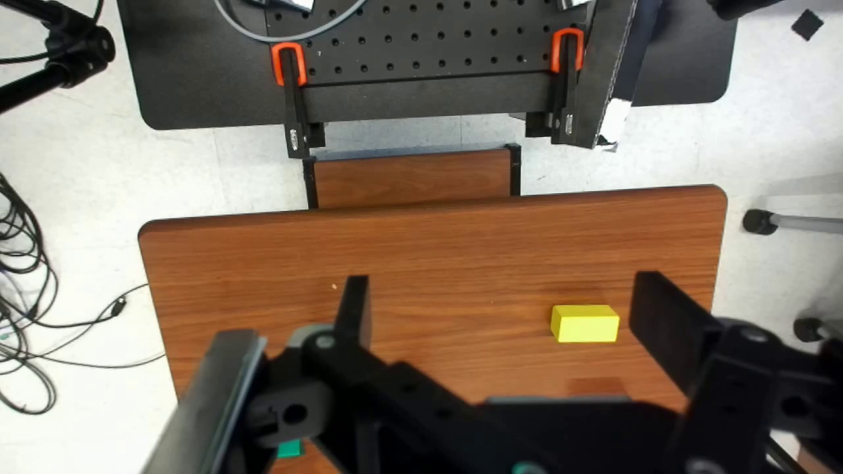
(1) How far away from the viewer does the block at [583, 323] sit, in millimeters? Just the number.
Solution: 500
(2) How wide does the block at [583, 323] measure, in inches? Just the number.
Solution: 1.5
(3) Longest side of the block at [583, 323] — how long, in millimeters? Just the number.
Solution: 68
